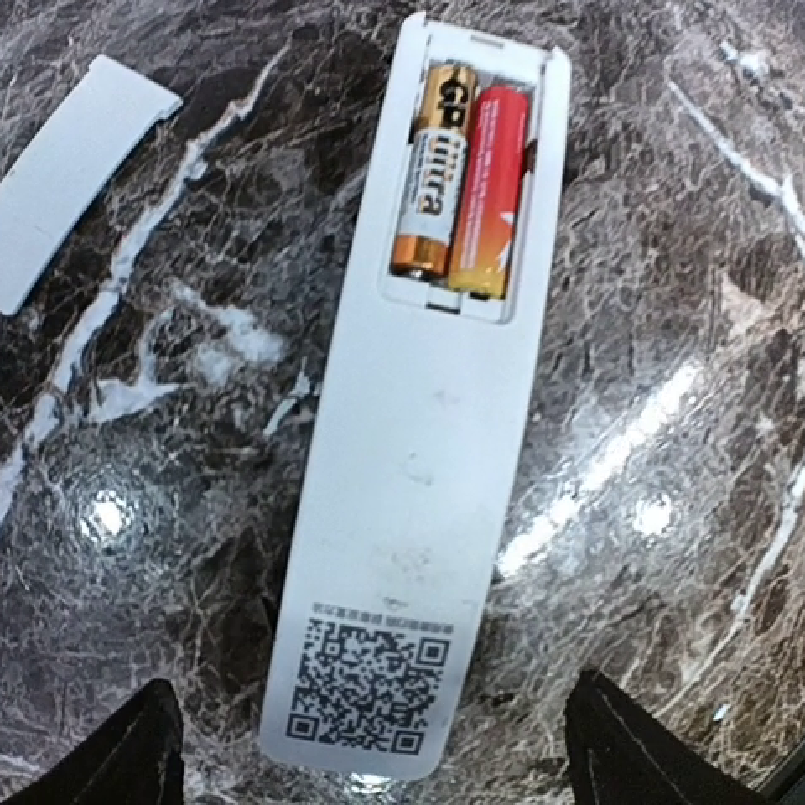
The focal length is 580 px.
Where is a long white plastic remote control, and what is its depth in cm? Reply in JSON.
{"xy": [420, 487], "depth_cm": 9.4}
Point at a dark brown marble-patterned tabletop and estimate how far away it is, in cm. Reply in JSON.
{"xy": [713, 505], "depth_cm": 11.9}
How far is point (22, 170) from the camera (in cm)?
10.8
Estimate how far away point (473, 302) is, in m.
0.10
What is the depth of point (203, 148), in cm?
11.4
